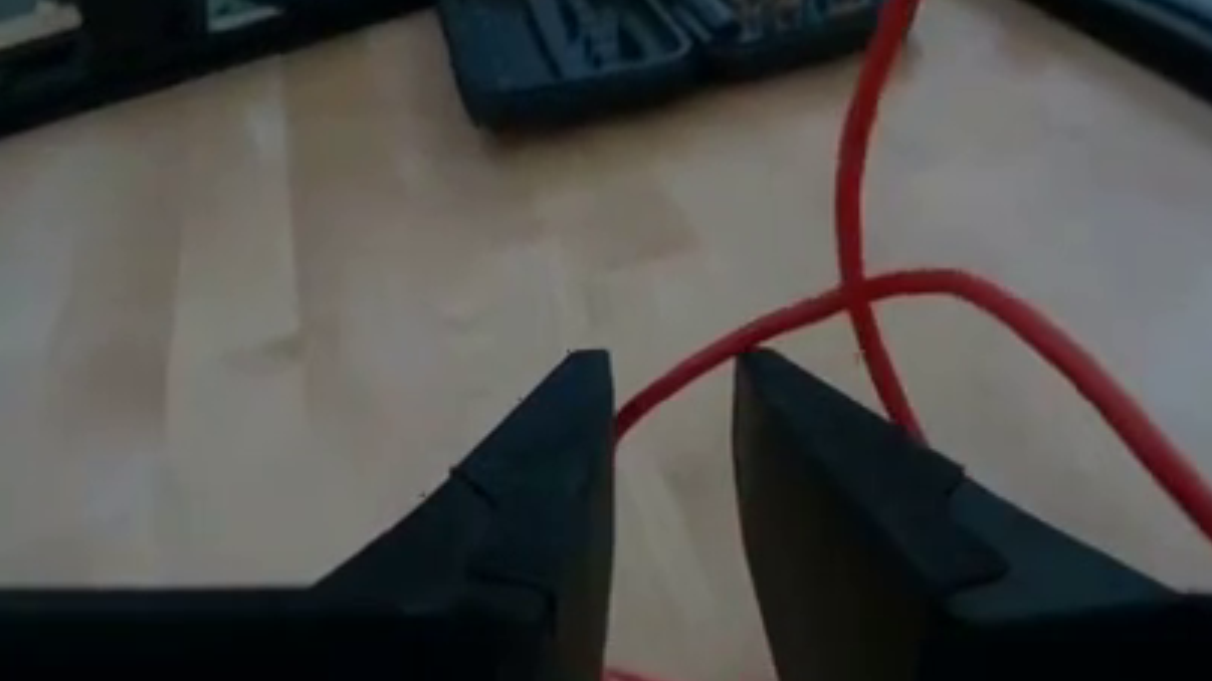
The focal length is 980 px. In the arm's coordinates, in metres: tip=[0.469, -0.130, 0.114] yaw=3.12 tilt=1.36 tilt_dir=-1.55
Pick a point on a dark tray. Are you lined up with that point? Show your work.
Dark tray: at (559, 34)
Where the gripper would land if lowered straight down: below the image
Error right in the image ≈ -0.036 m
Error up in the image ≈ 0.316 m
Image right, in the arm's axes = (cos(yaw), sin(yaw)) = (cos(3.12), sin(3.12)) = (-1.000, 0.022)
Image up, in the arm's axes = (-sin(yaw), cos(yaw)) = (-0.022, -1.000)
Move = error right × image right + error up × image up = -0.036 × (-1.000, 0.022) + 0.316 × (-0.022, -1.000) = (0.029, -0.317) m
Goal = tip + move = (0.469, -0.130) + (0.029, -0.317) = (0.498, -0.447) m
Length of the move = √(0.029² + (-0.317)²) = 0.318 m
Lined up (within 0.02 m)? 0.318 ≥ 0.02, so no
